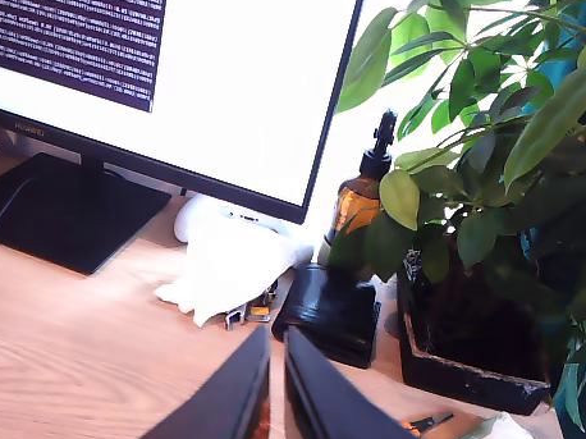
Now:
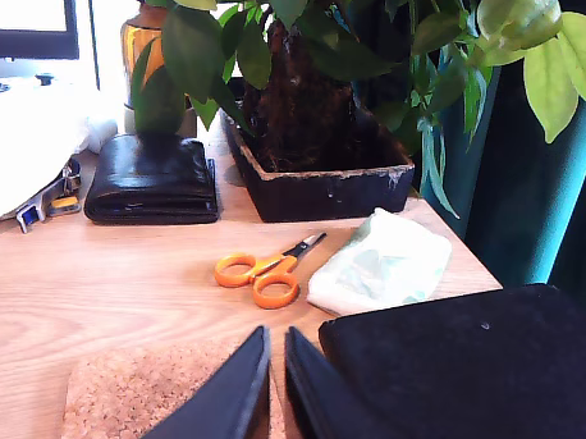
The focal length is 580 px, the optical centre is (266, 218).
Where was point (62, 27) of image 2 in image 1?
[299, 202]
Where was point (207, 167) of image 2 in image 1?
[373, 313]
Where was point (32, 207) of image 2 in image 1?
[238, 313]
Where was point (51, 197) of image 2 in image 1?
[252, 305]
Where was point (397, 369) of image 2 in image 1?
out of view
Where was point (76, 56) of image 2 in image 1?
[300, 223]
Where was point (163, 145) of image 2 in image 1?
[344, 285]
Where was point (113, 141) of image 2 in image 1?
[308, 270]
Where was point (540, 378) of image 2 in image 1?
out of view
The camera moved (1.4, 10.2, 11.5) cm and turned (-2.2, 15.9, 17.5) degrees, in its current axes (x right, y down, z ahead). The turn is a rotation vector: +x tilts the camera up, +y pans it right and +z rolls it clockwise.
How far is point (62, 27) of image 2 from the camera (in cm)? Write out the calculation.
Same point in image 1: (299, 202)
Lens distortion: small
With the camera's turn undone = (299, 202) rotated by (2.2, -15.9, -17.5) degrees = (128, 195)
Disparity in y = 195 - 27 = 168 px
Pixels from centre = 195 - 218 = -23 px
Depth = (focal length * move down - pixels from centre * move ahead) / disparity = (580 * 10.2 - (-23) * 11.5) / 168 = (5916 - (-264.5)) / 168 = 6180.5 / 168 = 36.8 cm
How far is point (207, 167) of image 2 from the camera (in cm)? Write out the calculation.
Same point in image 1: (373, 313)
Lens distortion: small
With the camera's turn undone = (373, 313) rotated by (2.2, -15.9, -17.5) degrees = (233, 277)
Disparity in y = 277 - 167 = 110 px
Pixels from centre = 277 - 218 = 59 px
Depth = (focal length * move down - pixels from centre * move ahead) / disparity = (580 * 10.2 - 59 * 11.5) / 110 = (5916 - 678.5) / 110 = 5237.5 / 110 = 47.6 cm
